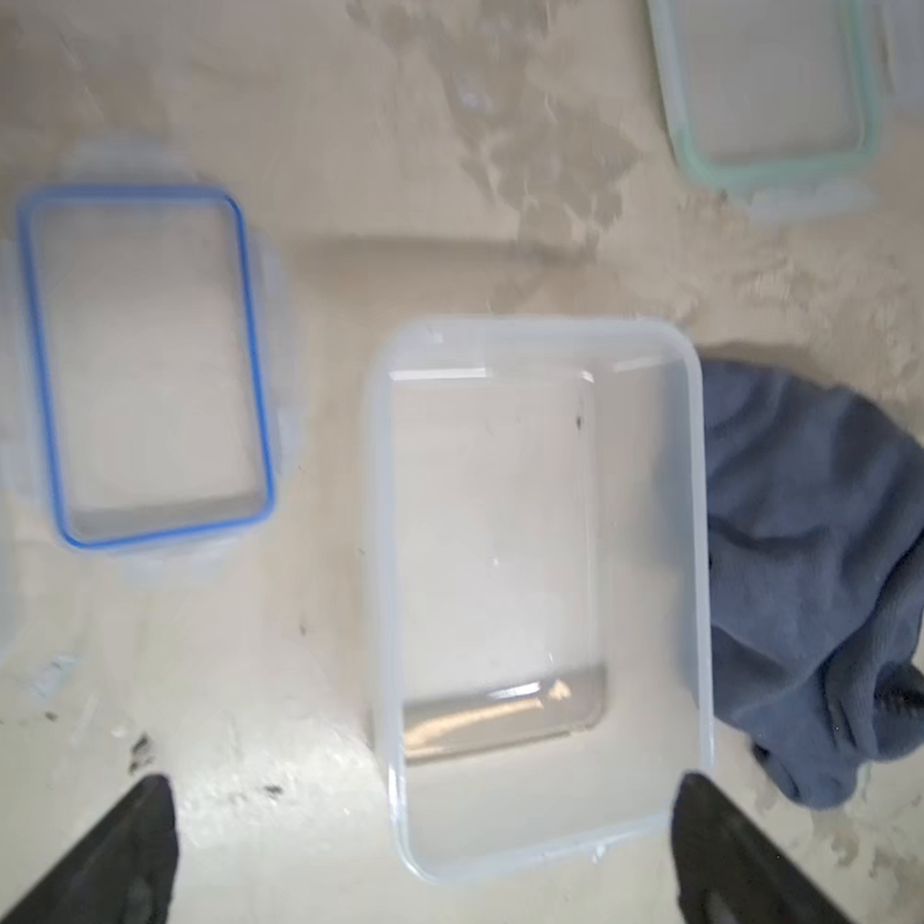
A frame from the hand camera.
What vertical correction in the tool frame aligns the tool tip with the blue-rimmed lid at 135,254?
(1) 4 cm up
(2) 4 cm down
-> (1)
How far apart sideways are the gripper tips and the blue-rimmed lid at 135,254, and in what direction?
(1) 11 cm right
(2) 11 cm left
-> (2)
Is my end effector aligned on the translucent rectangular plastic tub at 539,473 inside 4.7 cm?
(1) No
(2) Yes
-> (1)
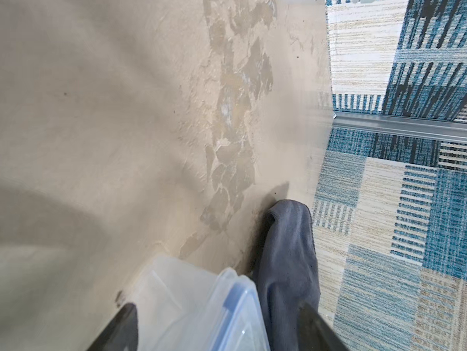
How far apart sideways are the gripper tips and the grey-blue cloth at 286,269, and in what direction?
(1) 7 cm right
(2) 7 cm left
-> (1)
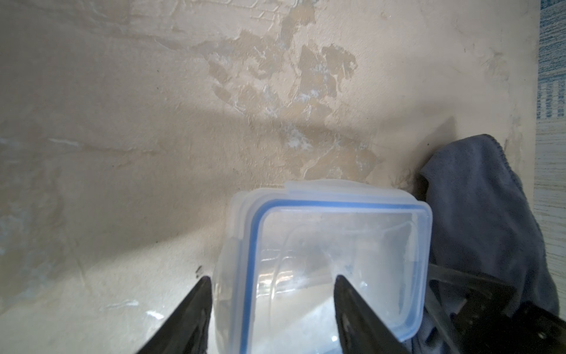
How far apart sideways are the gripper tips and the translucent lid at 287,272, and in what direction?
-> 1 cm right
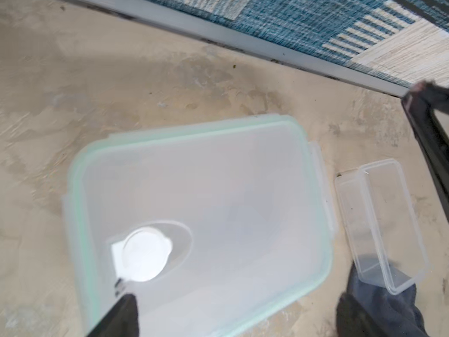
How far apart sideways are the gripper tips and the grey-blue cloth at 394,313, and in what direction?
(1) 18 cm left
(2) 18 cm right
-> (2)
